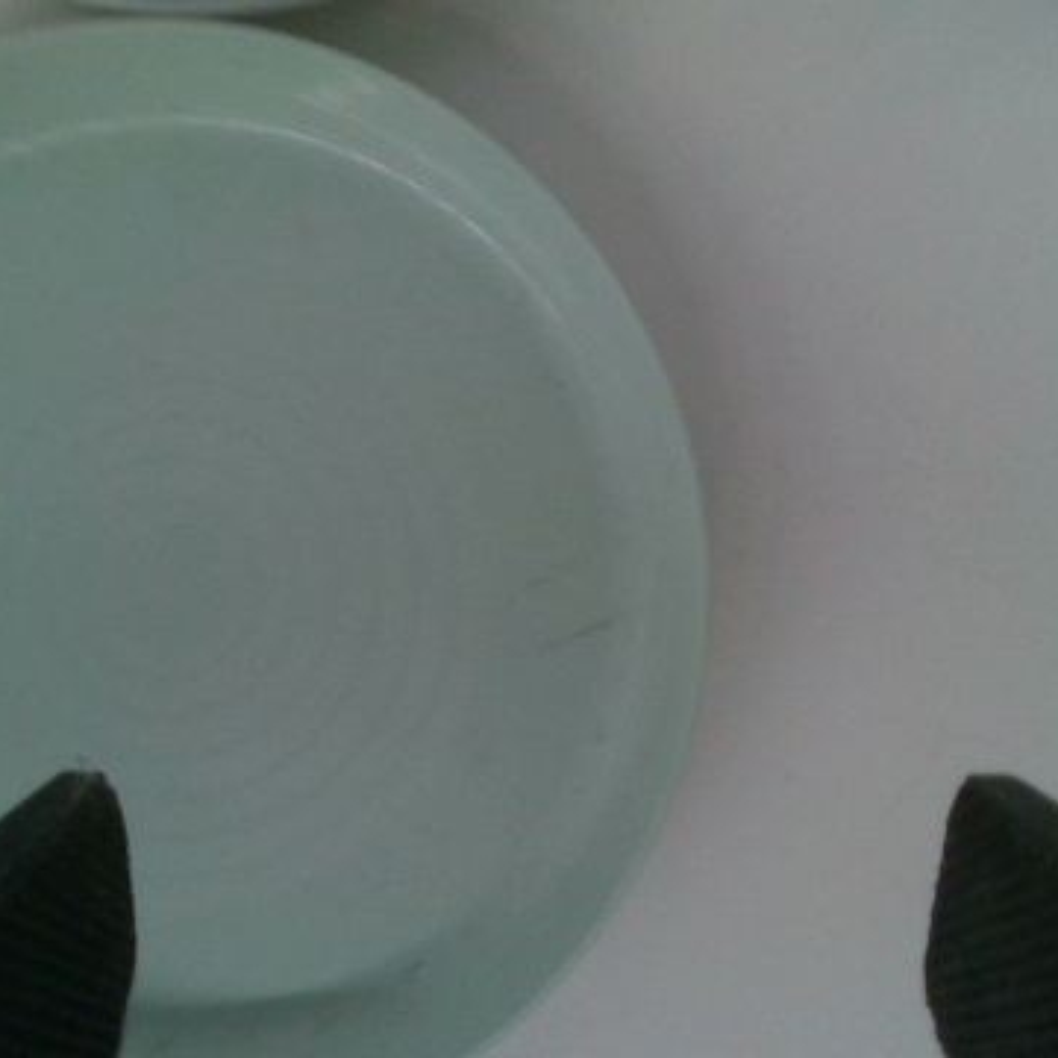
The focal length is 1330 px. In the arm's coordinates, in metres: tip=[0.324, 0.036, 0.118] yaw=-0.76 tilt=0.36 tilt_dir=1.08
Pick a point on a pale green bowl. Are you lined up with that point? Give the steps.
Pale green bowl: at (151, 530)
Where the gripper would land: (561, 705)
Gap right in the picture ≈ -0.073 m
Gap up in the picture ≈ 0.030 m
Picture right, in the arm's axes = (cos(yaw), sin(yaw)) = (cos(-0.76), sin(-0.76)) = (0.725, -0.689)
Picture up, in the arm's axes = (-sin(yaw), cos(yaw)) = (0.689, 0.725)
Move = gap right × picture right + gap up × picture up = -0.073 × (0.725, -0.689) + 0.030 × (0.689, 0.725) = (-0.032, 0.072) m
New position = tip + move = (0.324, 0.036) + (-0.032, 0.072) = (0.292, 0.108) m
Length of the move = √((-0.032)² + 0.072²) = 0.079 m
Lined up (within 0.02 m)? 0.079 ≥ 0.02, so no
